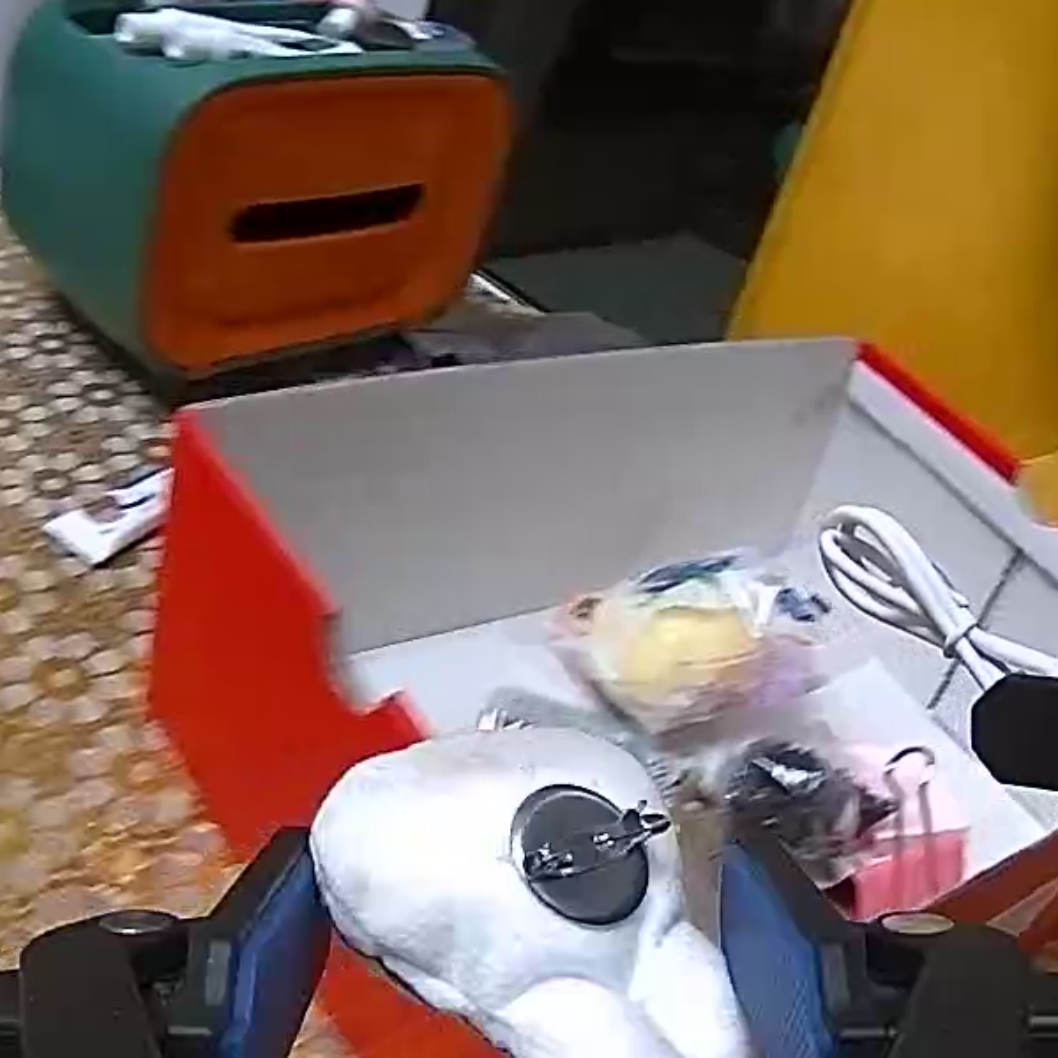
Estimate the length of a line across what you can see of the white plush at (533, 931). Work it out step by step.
Physical span ≈ 3.4 cm
Endpoints: (397, 982), (680, 877)
Apparent span = √((680 - 397)² + (982 - 877)²) = 302 px
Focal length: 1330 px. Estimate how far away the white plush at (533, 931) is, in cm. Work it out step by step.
Depth = focal length × physical span / apparent span = 1330 × 3.4 / 302 = 15.0 cm
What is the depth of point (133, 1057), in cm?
7.8
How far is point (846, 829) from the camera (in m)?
0.409
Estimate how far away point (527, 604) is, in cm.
48.7
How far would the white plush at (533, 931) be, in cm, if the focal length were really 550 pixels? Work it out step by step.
Depth = focal length × physical span / apparent span = 550 × 3.4 / 302 = 6.2 cm
